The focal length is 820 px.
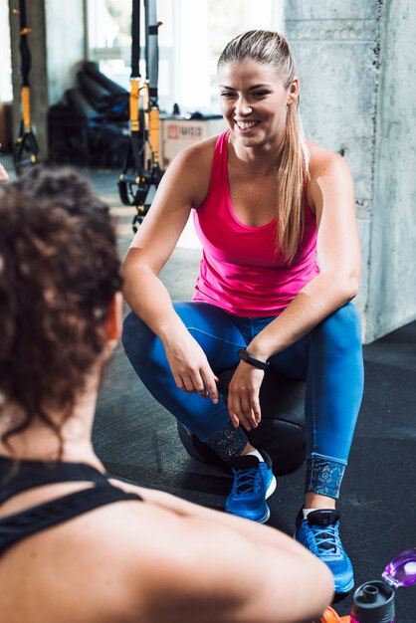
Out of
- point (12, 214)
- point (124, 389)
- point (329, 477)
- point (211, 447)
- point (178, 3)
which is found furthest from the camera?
point (178, 3)

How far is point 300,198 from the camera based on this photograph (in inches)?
72.6

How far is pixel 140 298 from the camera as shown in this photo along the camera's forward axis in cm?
178

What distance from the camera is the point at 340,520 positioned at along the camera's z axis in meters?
1.84

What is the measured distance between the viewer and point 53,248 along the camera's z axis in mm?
662

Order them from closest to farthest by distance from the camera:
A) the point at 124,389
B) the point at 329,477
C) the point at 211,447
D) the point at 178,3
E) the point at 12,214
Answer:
1. the point at 12,214
2. the point at 329,477
3. the point at 211,447
4. the point at 124,389
5. the point at 178,3

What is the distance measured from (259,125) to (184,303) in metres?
0.44

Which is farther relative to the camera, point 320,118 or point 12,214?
point 320,118

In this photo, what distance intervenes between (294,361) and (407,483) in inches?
17.8

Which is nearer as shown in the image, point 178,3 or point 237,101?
point 237,101

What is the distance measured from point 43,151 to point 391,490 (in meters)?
8.67

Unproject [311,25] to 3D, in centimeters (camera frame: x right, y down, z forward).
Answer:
(37, -103, 295)

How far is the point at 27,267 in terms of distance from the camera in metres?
0.65

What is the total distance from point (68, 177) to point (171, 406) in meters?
1.12

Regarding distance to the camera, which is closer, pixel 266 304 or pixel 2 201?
pixel 2 201

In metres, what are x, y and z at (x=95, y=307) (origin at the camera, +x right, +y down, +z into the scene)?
(-0.10, 0.00, 0.71)

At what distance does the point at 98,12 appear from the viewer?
10141 millimetres

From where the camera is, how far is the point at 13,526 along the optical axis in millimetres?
696

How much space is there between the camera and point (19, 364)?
66 cm

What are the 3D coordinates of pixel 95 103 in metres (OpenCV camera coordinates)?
(-1.31, -2.41, 9.45)

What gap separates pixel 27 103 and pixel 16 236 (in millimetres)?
5429

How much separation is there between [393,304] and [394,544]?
1626 millimetres

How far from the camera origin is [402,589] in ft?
5.19
